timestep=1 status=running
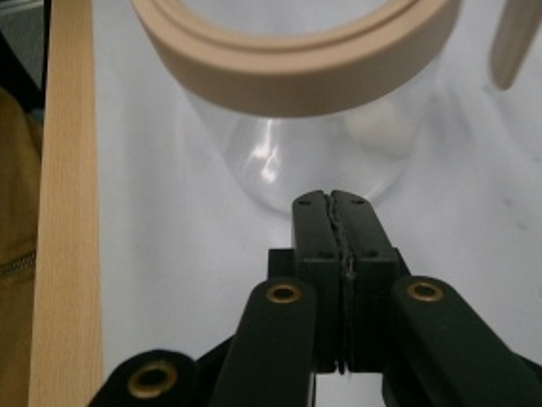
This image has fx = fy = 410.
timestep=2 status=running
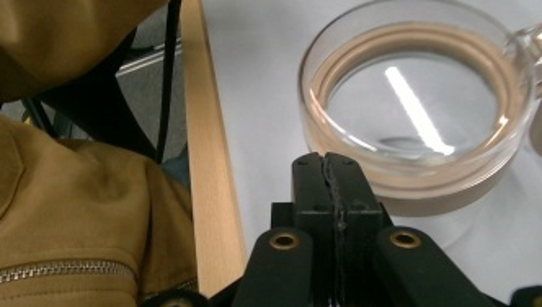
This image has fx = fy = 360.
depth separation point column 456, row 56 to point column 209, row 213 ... 10.3cm.
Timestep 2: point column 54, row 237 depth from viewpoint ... 20.9cm.
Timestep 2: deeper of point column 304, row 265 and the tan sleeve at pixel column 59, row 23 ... The tan sleeve at pixel column 59, row 23.
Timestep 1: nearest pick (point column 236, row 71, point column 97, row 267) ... Point column 236, row 71.
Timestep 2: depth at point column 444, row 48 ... 13.8cm.
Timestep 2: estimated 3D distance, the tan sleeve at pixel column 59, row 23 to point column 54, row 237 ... 15.4cm.
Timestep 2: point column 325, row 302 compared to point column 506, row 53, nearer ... Point column 325, row 302.
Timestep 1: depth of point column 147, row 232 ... 17.6cm.
